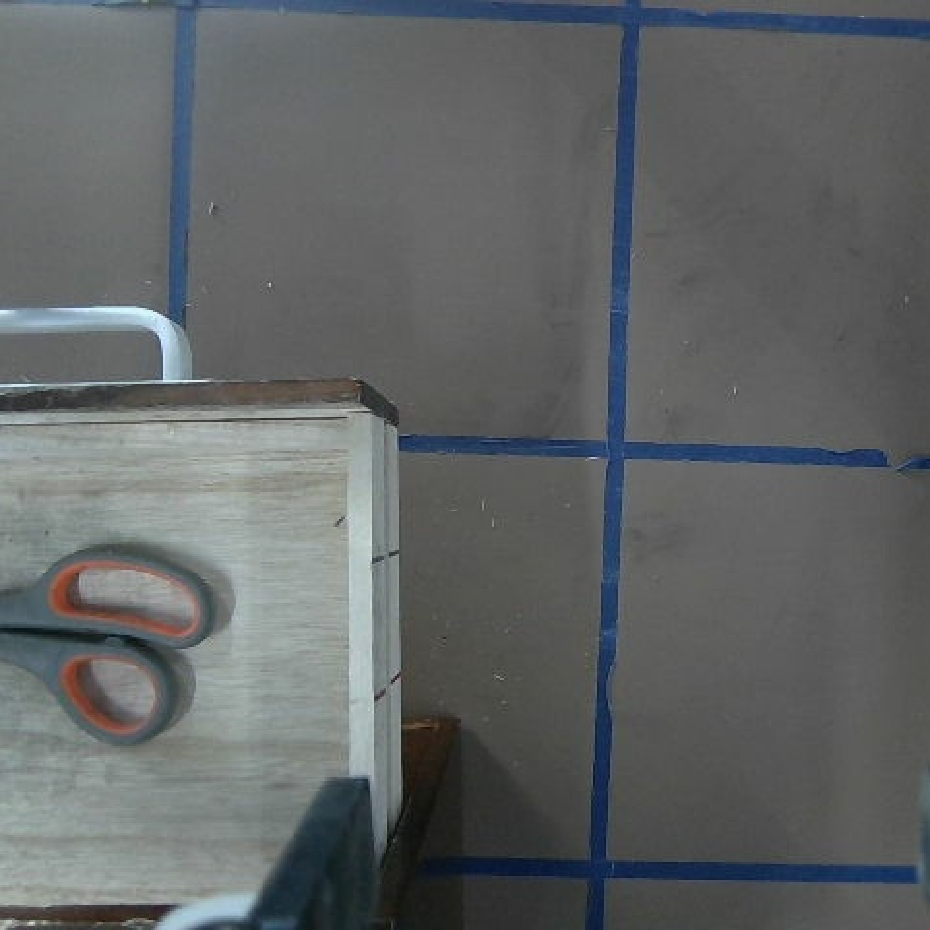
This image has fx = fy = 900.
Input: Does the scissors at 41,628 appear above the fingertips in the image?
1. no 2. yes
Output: 2
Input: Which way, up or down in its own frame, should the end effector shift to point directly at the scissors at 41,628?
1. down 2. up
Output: 1
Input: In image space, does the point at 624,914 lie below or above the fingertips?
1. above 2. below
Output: 2
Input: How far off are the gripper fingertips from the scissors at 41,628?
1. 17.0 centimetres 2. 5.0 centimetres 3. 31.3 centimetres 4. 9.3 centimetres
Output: 3
